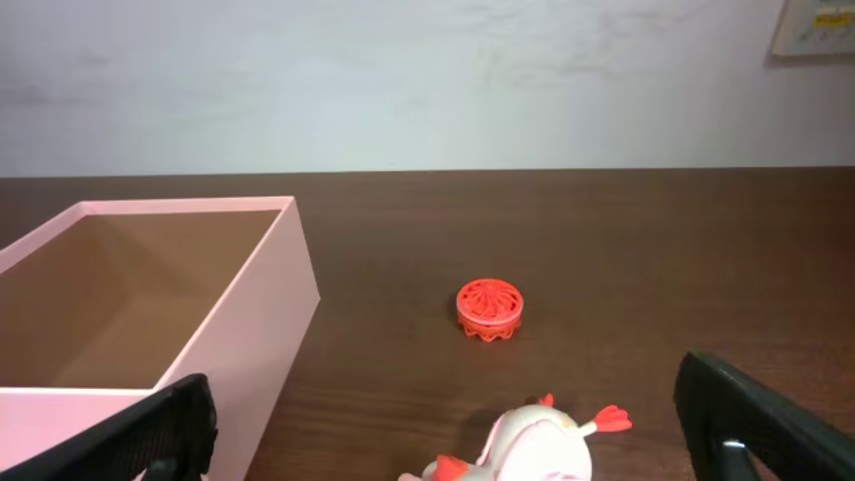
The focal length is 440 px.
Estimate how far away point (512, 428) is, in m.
0.227
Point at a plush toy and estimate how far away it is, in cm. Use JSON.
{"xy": [536, 449], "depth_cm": 21.1}
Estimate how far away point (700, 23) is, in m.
0.494
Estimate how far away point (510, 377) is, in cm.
30.6
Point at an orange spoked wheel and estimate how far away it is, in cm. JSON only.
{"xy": [488, 295], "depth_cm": 34.8}
